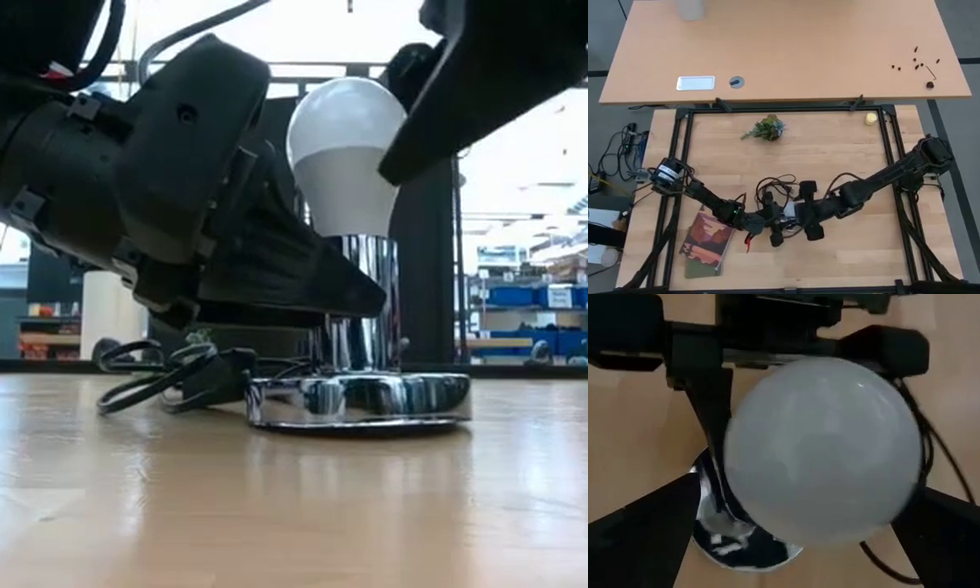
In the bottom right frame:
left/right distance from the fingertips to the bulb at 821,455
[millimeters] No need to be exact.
7 mm right

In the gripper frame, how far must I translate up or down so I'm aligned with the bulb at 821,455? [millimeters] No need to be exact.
21 mm up

